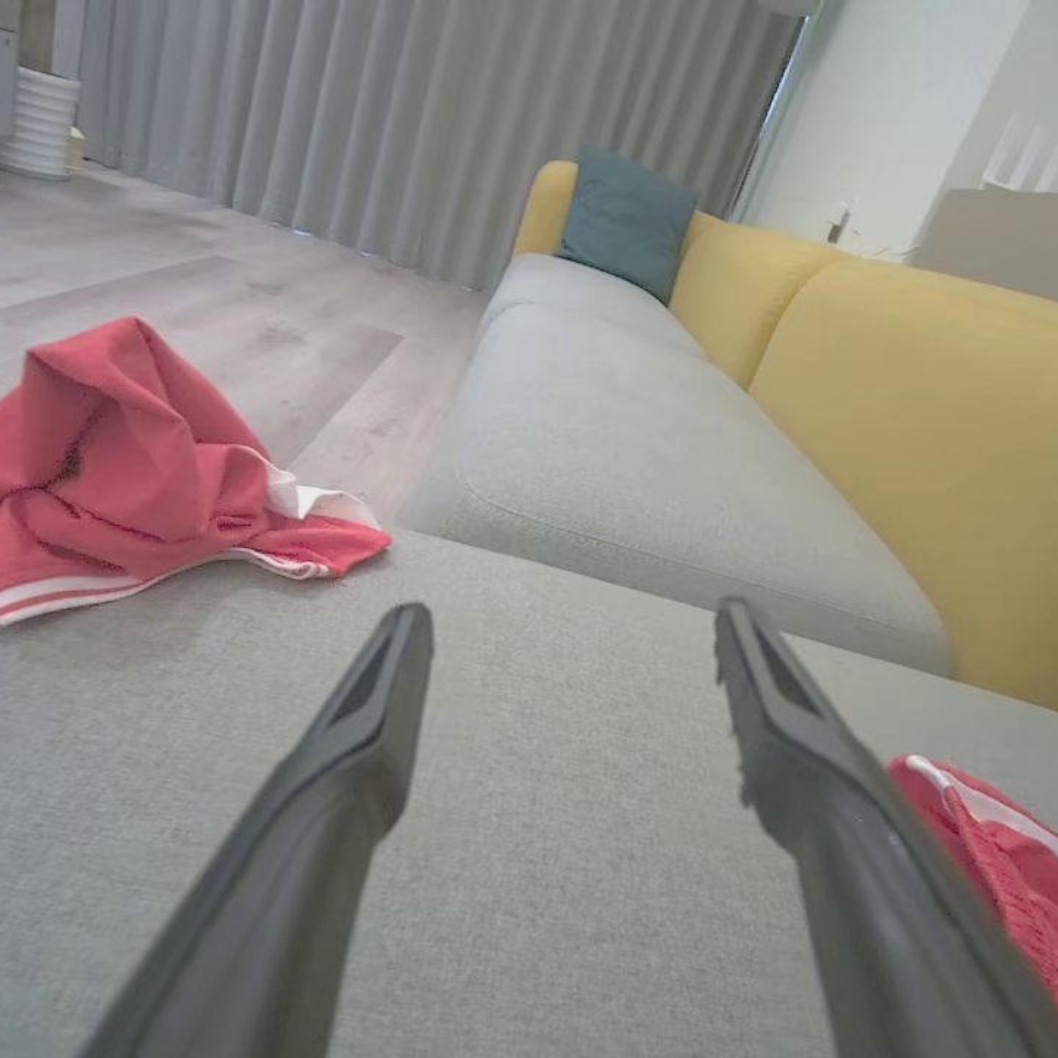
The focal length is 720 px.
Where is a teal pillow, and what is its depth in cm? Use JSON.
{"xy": [632, 207], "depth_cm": 258.1}
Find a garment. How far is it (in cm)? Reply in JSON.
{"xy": [109, 482], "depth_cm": 30.3}
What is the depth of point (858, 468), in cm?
108.4
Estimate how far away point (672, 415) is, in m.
0.966
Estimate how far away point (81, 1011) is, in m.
0.180
